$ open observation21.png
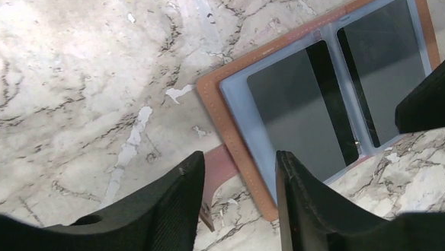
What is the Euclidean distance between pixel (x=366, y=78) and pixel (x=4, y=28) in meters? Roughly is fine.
Around 0.19 m, point to point.

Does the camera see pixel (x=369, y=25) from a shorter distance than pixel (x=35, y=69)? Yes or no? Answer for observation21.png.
no

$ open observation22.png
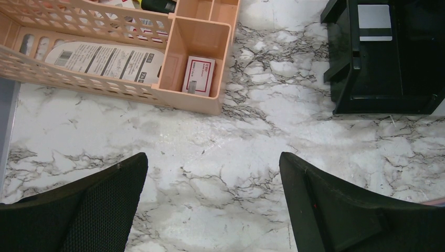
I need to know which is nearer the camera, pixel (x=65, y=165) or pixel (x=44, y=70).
Pixel (x=44, y=70), by the look of it.

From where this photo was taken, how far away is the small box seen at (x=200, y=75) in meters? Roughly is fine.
That's 0.31 m.

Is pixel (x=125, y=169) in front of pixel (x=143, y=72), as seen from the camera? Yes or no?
yes

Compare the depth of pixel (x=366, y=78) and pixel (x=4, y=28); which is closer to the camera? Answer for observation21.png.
Pixel (x=4, y=28) is closer.

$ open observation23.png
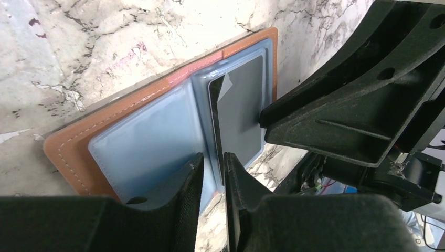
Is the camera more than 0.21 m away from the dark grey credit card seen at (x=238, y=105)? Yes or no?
no

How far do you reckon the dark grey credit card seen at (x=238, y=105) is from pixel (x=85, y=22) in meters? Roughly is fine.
0.10 m

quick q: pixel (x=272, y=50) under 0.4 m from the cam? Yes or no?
yes

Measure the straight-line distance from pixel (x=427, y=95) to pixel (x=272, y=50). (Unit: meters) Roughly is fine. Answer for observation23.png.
Around 0.10 m.

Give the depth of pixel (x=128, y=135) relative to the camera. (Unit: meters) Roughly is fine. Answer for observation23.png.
It's about 0.10 m away.

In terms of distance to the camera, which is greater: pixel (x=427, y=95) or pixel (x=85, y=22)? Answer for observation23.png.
Pixel (x=427, y=95) is further.

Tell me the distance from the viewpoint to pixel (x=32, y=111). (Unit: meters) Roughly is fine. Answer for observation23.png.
It's 0.08 m away.

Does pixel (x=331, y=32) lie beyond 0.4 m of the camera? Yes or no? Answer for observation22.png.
no

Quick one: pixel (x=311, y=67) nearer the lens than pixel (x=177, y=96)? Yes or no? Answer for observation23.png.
no

